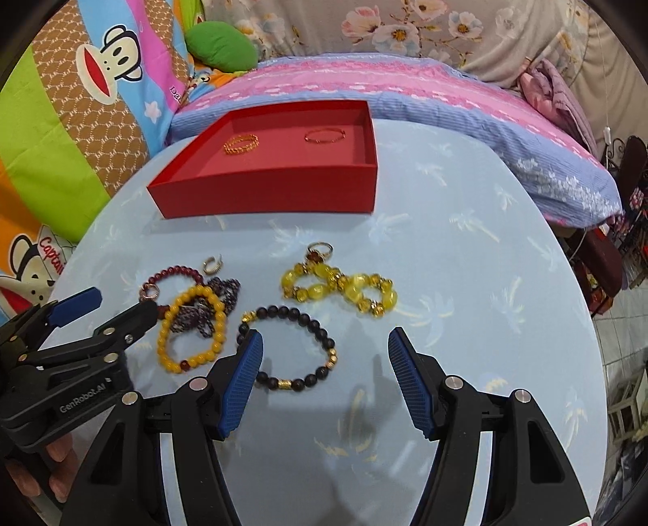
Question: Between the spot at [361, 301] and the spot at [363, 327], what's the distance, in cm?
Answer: 1.8 centimetres

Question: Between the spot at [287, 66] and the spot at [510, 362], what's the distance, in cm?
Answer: 107.8 centimetres

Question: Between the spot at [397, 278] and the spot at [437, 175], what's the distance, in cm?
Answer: 16.7 centimetres

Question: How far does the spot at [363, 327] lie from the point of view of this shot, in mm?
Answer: 164 millimetres

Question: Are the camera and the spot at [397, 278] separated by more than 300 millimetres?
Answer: No

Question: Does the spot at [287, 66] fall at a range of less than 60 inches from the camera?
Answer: Yes

